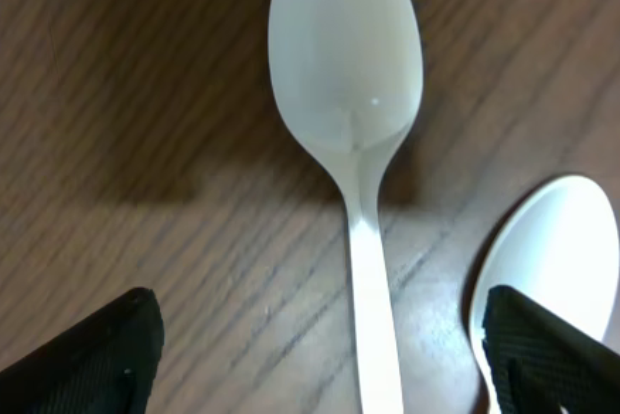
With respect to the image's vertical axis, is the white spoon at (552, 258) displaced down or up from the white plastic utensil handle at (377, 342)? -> up
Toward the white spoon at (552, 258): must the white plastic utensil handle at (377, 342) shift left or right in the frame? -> right
